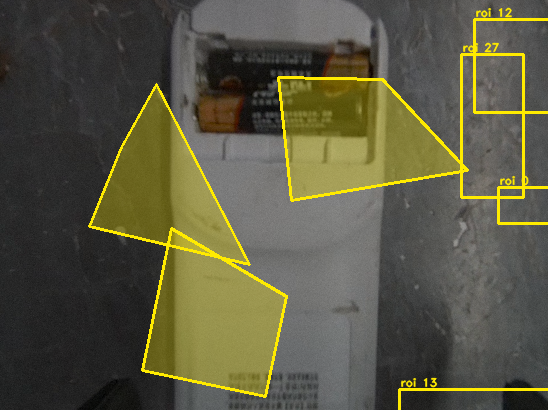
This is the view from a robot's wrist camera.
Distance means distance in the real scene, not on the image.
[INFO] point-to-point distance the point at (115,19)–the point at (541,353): 16.1 centimetres
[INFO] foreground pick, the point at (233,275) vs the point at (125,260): the point at (233,275)
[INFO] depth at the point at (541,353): 11.0 centimetres
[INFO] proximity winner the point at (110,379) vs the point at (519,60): the point at (519,60)
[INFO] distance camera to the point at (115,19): 11.6 centimetres
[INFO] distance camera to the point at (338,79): 9.6 centimetres
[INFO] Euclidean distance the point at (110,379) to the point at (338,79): 10.9 centimetres
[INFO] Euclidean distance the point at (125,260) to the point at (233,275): 4.2 centimetres
